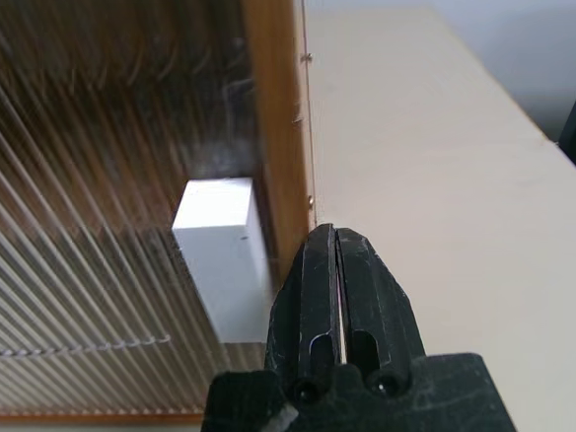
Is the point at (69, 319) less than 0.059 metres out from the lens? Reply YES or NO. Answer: NO
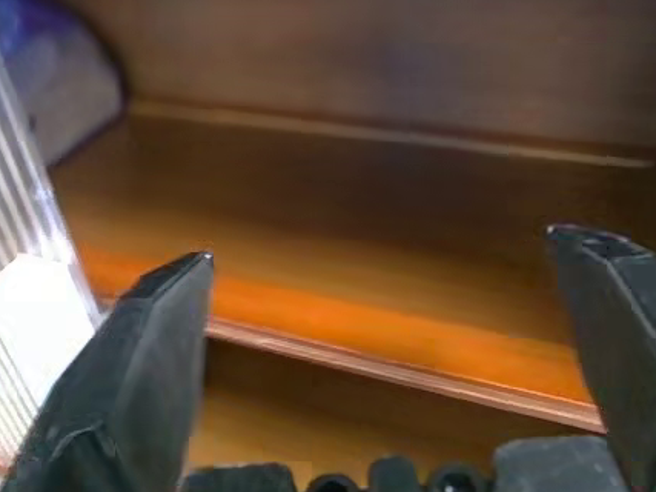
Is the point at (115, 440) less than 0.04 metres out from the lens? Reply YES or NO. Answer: NO
